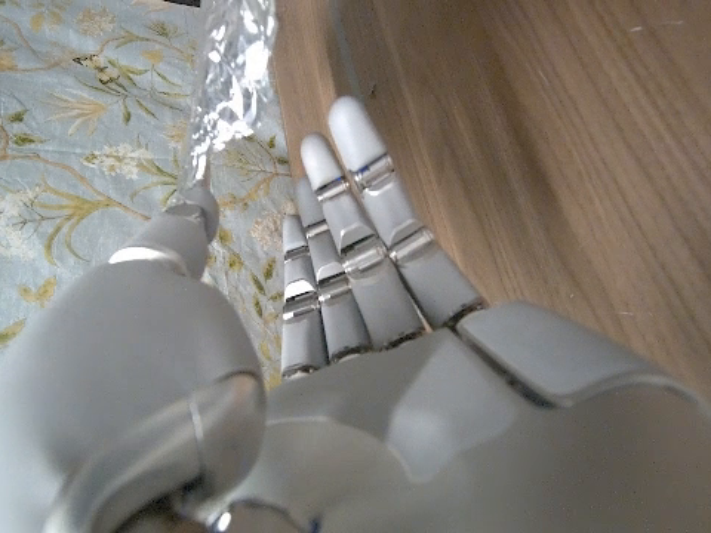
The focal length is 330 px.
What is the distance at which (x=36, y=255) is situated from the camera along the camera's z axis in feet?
1.277

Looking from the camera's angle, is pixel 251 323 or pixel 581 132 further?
pixel 251 323

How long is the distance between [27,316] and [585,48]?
0.602 metres

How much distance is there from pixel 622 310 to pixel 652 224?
0.050 metres

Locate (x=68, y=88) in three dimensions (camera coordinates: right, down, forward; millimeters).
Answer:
(-522, -300, 539)

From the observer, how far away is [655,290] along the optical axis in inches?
8.75

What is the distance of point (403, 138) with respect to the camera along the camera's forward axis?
0.402 meters

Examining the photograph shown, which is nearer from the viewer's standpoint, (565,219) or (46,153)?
(565,219)

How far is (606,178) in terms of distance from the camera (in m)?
0.241

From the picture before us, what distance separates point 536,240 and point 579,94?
95 mm

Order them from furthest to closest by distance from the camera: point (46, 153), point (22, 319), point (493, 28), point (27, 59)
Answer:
point (27, 59) > point (46, 153) > point (22, 319) > point (493, 28)

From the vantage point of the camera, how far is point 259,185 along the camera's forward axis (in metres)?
0.651

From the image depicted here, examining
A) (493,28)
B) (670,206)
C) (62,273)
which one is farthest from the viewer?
(62,273)

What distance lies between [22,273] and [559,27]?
61.0cm

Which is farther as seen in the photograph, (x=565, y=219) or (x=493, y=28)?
(x=493, y=28)

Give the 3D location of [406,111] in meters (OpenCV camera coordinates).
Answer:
(0.055, -0.164, 0.396)

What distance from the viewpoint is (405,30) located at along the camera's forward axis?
1.293ft

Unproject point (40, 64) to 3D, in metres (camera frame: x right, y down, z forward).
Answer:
(-0.577, -0.342, 0.536)

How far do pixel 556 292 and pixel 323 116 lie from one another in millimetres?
445

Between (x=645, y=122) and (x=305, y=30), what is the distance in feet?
1.868

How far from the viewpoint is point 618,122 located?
23.5 cm

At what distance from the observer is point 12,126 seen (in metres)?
0.458

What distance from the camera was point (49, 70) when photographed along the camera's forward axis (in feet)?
1.766
